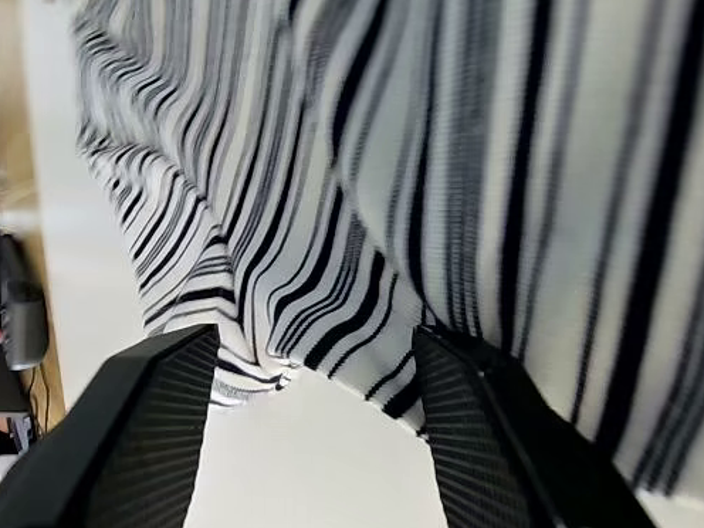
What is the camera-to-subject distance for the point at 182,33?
6.40 inches

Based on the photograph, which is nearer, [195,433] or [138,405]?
[138,405]

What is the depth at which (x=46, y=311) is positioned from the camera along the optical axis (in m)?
0.41

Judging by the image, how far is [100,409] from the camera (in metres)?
0.06

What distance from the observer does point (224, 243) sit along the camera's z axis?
0.15m

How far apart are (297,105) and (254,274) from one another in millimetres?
50

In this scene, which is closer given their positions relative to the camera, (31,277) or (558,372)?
(558,372)

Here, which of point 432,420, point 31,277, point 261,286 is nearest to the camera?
point 432,420

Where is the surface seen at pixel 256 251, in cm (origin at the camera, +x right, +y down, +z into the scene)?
(-3.0, -0.4, 13.3)

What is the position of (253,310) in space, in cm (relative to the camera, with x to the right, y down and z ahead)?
(-3.2, 1.5, 13.5)

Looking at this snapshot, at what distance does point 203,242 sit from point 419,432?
0.10m

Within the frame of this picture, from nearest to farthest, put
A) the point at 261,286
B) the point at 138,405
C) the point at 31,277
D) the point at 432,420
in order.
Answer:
1. the point at 138,405
2. the point at 432,420
3. the point at 261,286
4. the point at 31,277

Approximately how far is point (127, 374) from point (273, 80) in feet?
0.31

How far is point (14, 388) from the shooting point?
24.53 inches

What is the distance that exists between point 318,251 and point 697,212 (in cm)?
7.7

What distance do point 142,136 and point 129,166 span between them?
22mm

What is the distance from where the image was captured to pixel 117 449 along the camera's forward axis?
0.174 feet

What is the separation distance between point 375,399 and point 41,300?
0.44m

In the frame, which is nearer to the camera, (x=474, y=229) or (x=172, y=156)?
(x=474, y=229)

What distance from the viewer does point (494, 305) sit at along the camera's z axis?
3.33 inches

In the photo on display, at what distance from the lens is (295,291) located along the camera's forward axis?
0.12 m

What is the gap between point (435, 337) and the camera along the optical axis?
3.33 inches

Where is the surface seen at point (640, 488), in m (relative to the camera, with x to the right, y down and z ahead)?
(0.048, 0.037, 0.070)
